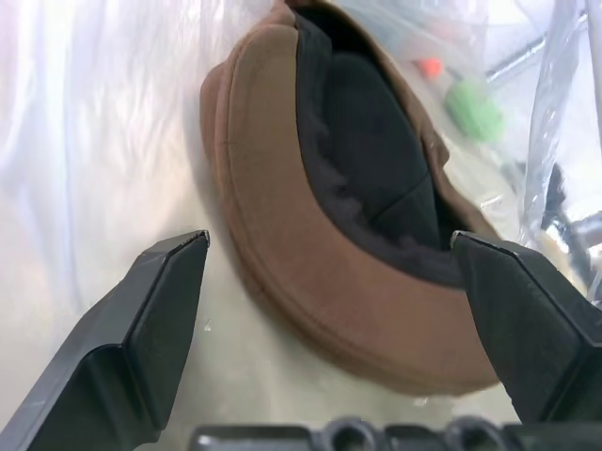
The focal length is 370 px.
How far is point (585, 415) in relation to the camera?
0.201 ft

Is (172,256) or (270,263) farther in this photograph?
(270,263)

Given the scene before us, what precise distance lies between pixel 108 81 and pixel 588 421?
0.155 metres

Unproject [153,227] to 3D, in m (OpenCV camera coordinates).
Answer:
(-0.046, 0.000, 0.116)

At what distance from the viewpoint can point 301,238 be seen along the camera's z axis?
4.74 inches

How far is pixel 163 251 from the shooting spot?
0.080 m

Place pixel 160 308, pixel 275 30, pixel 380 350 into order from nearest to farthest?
pixel 160 308, pixel 380 350, pixel 275 30

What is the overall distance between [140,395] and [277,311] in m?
0.057

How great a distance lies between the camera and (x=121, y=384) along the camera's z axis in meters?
0.063

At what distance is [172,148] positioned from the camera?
0.436ft

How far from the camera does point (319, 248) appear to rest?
0.121 m

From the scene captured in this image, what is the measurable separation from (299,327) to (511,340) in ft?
0.187

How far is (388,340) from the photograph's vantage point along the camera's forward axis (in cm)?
11.5

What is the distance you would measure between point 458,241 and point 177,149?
9.9cm

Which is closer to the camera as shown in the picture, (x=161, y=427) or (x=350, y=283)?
(x=161, y=427)

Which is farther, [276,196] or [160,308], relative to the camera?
[276,196]

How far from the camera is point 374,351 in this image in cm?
11.2

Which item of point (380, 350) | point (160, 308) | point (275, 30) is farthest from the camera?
point (275, 30)

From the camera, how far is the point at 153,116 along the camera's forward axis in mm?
133

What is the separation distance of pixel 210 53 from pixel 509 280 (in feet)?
0.490

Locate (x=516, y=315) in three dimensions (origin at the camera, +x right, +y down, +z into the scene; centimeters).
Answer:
(4.5, 1.8, 7.5)

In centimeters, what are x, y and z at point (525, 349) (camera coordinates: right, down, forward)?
(4.4, 2.4, 7.2)
